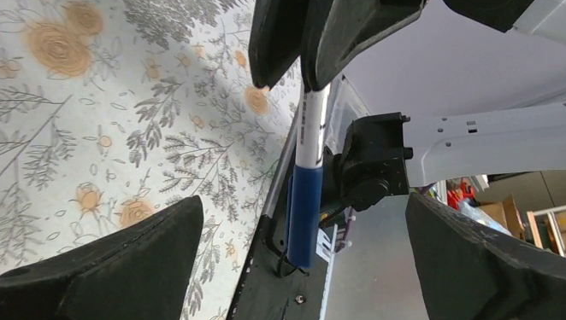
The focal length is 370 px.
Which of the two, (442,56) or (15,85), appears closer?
(15,85)

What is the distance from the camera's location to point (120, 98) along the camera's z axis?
12.52 inches

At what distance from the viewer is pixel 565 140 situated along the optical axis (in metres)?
0.301

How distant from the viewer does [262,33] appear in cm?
10.2

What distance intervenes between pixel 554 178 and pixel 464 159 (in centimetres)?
431.4

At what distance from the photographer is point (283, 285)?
391mm

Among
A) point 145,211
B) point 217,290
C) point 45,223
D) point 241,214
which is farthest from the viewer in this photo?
point 241,214

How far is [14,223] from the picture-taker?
0.235 metres

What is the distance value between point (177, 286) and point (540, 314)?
10.2 centimetres

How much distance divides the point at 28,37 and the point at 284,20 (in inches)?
10.09

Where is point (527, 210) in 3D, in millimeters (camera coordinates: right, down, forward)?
(2606, 539, 3719)

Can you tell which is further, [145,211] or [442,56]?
[442,56]

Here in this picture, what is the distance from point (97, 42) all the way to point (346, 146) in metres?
0.256

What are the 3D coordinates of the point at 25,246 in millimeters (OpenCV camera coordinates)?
(-157, 53, 235)

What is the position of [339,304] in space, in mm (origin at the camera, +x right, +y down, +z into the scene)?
(71, 181, 456)

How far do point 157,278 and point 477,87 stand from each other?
696mm

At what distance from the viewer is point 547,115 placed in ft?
1.048

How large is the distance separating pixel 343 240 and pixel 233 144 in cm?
21.4

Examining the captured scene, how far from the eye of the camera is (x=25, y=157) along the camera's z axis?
0.250 m

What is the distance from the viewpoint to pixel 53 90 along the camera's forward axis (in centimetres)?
27.7

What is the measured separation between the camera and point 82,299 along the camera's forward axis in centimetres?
7.3

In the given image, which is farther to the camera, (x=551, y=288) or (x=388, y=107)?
(x=388, y=107)

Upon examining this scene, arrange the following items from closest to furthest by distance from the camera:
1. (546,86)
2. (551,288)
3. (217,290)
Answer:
(551,288), (217,290), (546,86)
